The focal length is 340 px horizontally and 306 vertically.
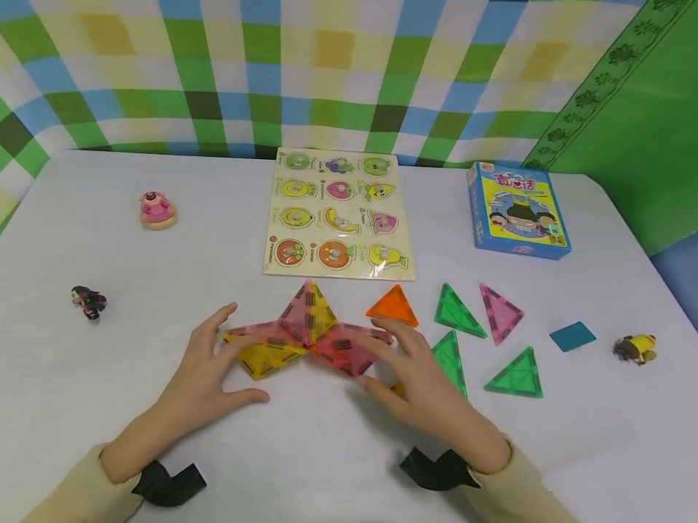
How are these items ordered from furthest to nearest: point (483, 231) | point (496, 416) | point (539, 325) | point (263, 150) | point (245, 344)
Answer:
point (263, 150), point (483, 231), point (539, 325), point (496, 416), point (245, 344)

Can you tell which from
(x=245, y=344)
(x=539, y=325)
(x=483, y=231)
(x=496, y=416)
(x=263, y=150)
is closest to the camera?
(x=245, y=344)

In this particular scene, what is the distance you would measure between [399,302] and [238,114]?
17.40 inches

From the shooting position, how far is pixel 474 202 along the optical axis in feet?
2.003

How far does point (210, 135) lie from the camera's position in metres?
0.606

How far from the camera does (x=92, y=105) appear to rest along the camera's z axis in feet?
1.695

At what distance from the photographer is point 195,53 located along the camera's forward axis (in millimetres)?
476

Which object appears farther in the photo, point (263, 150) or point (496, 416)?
point (263, 150)

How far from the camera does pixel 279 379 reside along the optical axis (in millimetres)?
397

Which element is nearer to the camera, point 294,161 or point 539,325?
point 539,325

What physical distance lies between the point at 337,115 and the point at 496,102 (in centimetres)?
25.5

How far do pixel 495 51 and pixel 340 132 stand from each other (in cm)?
25.5

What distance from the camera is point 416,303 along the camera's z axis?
489mm

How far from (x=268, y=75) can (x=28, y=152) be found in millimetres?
411

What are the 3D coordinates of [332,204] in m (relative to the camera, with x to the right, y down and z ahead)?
(-0.029, -0.105, 0.566)

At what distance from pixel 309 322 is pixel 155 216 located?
0.946 ft

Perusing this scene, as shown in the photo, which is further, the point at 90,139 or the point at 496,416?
the point at 90,139

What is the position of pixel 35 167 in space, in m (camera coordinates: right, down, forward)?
(-0.518, -0.173, 0.516)

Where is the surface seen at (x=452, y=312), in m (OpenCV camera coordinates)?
(0.142, 0.079, 0.491)

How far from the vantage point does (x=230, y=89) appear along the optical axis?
0.535 metres

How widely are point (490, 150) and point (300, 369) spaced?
1.820 feet

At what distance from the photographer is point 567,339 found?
486 mm

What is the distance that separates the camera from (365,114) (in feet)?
1.858
